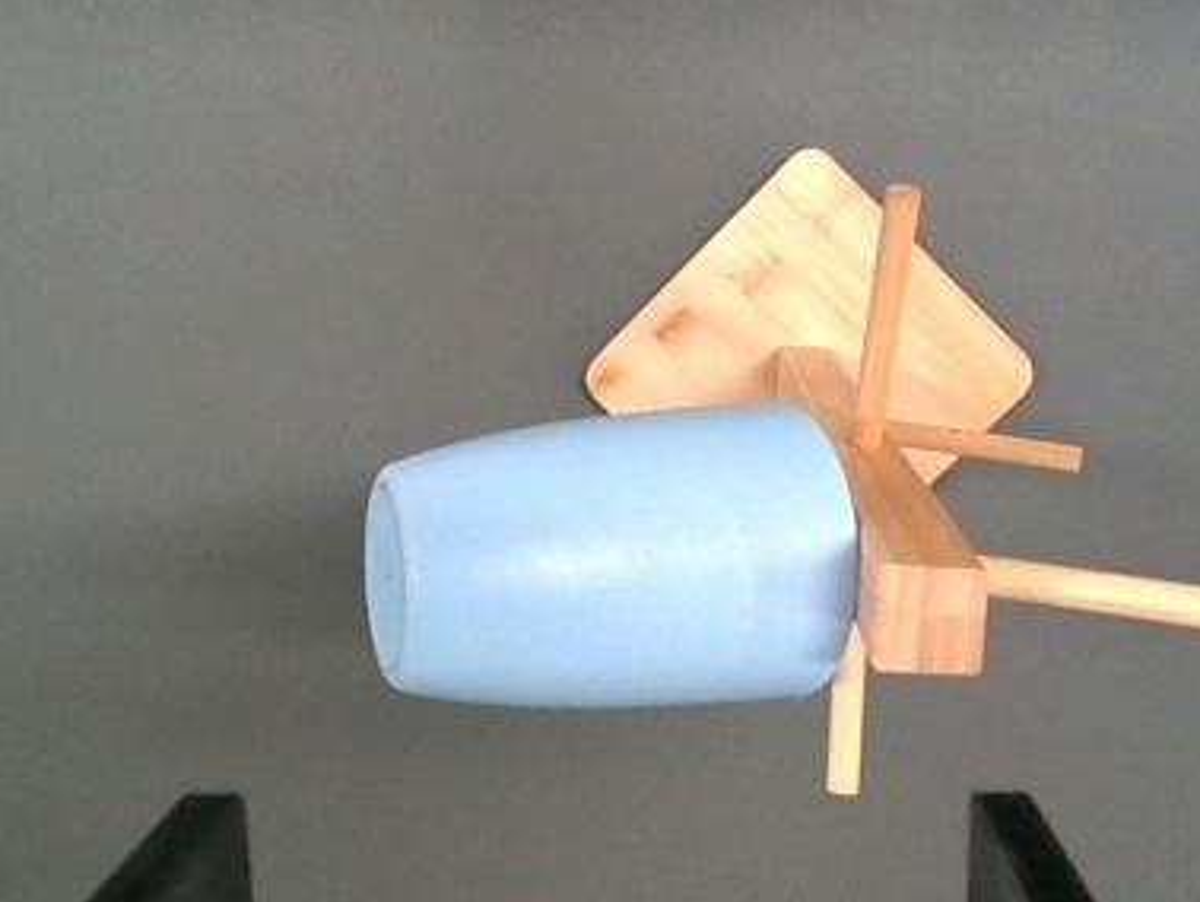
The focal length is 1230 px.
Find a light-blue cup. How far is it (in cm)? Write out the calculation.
Position in the image: (646, 557)
Opposite edges: (365, 577), (856, 545)
Size in the image = sqrt((856 - 365)**2 + (577 - 545)**2) = 492 px
Real size ~ 11.3 cm
Depth = focal length * real size / size in the image = 1230 * 11.3 / 492 = 28.2 cm
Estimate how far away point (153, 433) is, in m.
0.624
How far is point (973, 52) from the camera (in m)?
0.583
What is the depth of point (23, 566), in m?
0.638
